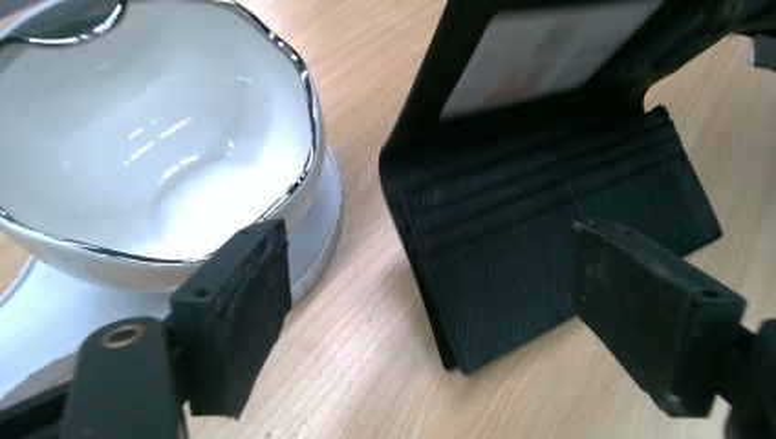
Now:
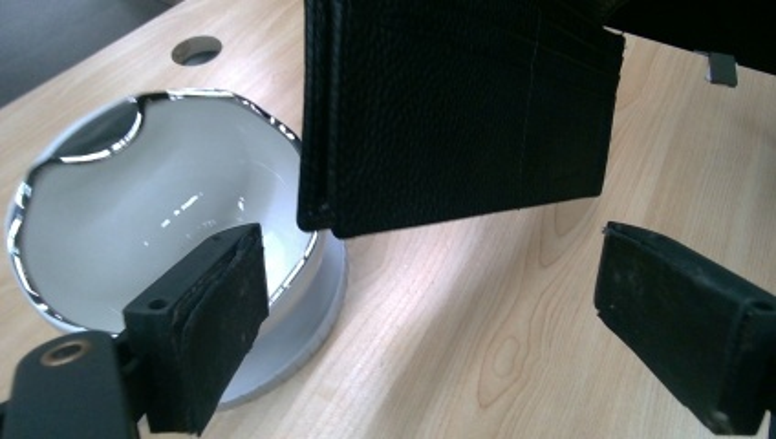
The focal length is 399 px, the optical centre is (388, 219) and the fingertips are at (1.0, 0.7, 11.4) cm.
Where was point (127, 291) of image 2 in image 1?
[102, 216]
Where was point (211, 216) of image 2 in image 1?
[199, 146]
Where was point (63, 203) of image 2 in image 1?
[27, 95]
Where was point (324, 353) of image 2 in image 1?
[309, 303]
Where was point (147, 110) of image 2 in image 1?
[128, 4]
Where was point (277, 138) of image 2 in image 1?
[271, 52]
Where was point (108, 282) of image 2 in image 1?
[80, 202]
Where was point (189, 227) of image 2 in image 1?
[175, 154]
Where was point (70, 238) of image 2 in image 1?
[36, 140]
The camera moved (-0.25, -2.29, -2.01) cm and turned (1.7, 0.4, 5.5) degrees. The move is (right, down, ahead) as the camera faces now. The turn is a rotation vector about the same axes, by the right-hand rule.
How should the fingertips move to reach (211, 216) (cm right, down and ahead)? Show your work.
Same point in image 1: (199, 146)
Lens distortion: small
Without the rotation = (199, 146) rotated by (-1.7, -0.4, -5.5) degrees = (191, 176)
Disparity in y = 176 - 216 = -40 px
Pixels from centre = 176 - 219 = -43 px
Depth = (focal length × move down - pixels from centre × move ahead) / disparity = (399 × (-2.29) - (-43) × (-2.01)) / (-40) = (-913.71 - 86.43) / (-40) = -1000.14 / (-40) = 25.0 cm
Right of the camera = (x - centre x) × depth / focal length = (211 - 388) × 25.0 / 399 = -11.1 cm
Down from the camera = (y - centre y) × depth / focal length = (216 - 219) × 25.0 / 399 = -0.2 cm
From the fingertips = (right, down, depth) - fingertips = (-11.1, -0.2, 25.0) - (1.0, 0.7, 11.4) = (-12.1, -0.9, 13.6) cm
If I closed now, would that point be between the fingertips? no
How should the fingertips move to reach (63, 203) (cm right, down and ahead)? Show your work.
Same point in image 1: (27, 95)
Lens distortion: small
Without the rotation = (27, 95) rotated by (-1.7, -0.4, -5.5) degrees = (15, 142)
Disparity in y = 142 - 203 = -61 px
Pixels from centre = 142 - 219 = -77 px
Depth = (focal length × move down - pixels from centre × move ahead) / disparity = (399 × (-2.29) - (-77) × (-2.01)) / (-61) = (-913.71 - 154.77) / (-61) = -1068.48 / (-61) = 17.5 cm
Right of the camera ≈ -14.5 cm
Down from the camera ≈ -0.7 cm
From the fingertips = (right, down, depth) - fingertips = (-14.5, -0.7, 17.5) - (1.0, 0.7, 11.4) = (-15.5, -1.4, 6.1) cm
If I closed now, would that point be between the fingertips? no
